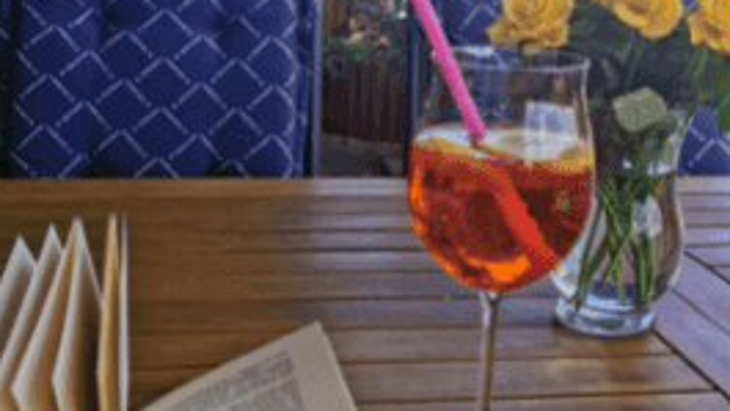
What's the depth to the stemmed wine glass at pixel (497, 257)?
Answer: 64.9 cm.
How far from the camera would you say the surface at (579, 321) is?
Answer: 86.0 cm.
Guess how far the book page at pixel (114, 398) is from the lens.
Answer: 56.3 cm.
